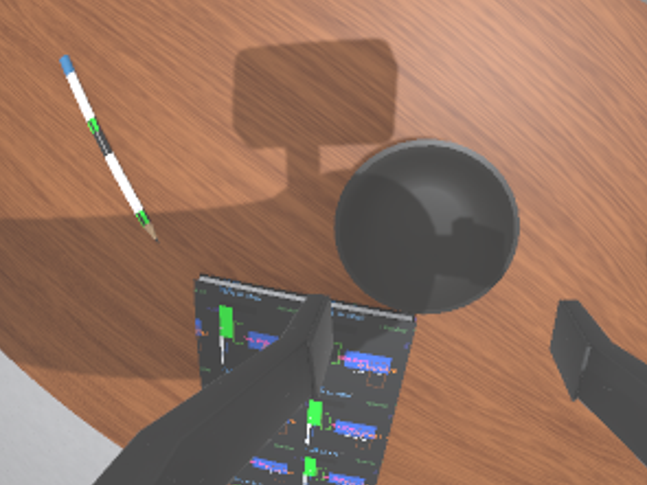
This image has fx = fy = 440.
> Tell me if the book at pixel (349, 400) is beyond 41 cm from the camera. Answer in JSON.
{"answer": false}
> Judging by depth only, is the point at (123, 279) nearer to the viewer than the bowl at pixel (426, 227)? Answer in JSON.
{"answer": false}
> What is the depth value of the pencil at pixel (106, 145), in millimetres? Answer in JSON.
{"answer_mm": 264}
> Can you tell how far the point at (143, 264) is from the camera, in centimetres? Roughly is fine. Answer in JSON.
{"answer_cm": 30}
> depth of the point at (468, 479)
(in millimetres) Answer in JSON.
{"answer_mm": 326}
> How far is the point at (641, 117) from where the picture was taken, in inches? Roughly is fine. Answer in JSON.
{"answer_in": 8}
